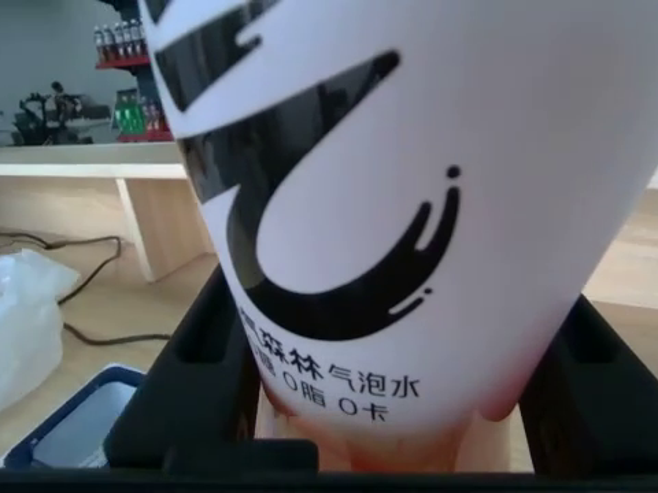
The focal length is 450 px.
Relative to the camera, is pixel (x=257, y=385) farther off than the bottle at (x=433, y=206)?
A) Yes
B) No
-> A
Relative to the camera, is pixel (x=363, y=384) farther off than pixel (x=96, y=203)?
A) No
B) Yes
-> A
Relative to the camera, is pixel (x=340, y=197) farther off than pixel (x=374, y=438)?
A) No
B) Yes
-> A
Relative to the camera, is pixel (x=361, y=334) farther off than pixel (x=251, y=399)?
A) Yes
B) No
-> B
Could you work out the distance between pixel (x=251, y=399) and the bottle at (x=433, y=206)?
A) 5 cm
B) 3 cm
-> A
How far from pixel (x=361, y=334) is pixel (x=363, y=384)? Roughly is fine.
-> 1 cm
